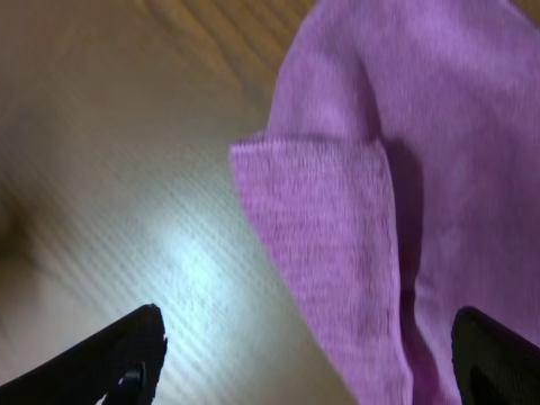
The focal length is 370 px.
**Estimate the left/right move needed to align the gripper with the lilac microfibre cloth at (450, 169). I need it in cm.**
8.2 cm right.

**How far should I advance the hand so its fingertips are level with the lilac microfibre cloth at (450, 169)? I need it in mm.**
123 mm.

